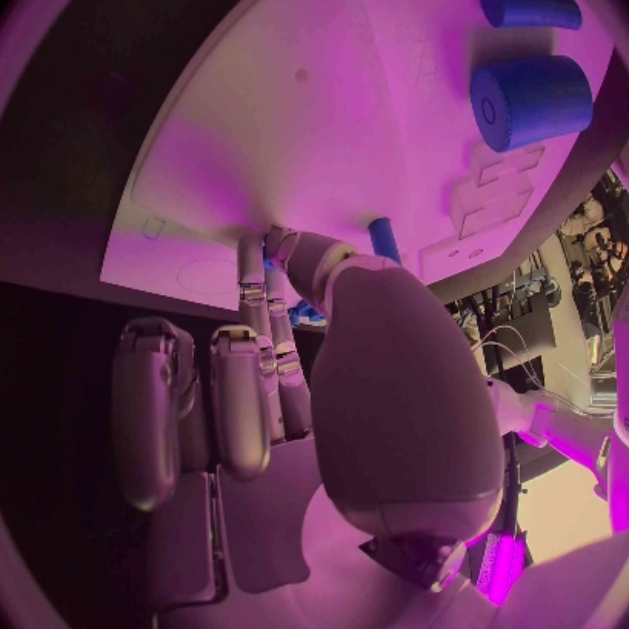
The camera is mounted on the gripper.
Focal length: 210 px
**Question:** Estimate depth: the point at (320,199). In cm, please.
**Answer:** The depth is 11.7 cm.

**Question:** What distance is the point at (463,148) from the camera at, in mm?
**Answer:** Roughly 90 mm from the viewpoint.

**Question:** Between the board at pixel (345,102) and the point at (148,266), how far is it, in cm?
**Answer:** Around 16.0 cm, point to point.

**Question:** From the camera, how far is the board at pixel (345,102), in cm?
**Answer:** Roughly 6.8 cm from the viewpoint.

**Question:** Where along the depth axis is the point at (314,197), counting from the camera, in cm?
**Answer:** Roughly 11.5 cm.

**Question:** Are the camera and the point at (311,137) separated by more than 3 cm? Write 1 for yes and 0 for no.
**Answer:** 1

